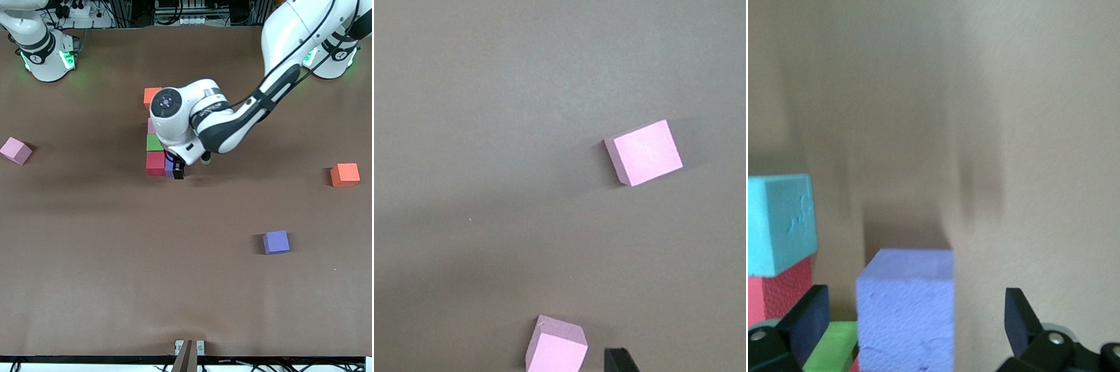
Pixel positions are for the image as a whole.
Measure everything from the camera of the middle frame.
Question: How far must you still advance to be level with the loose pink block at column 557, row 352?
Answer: 35.9 centimeters

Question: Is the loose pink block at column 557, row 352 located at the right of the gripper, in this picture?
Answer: yes

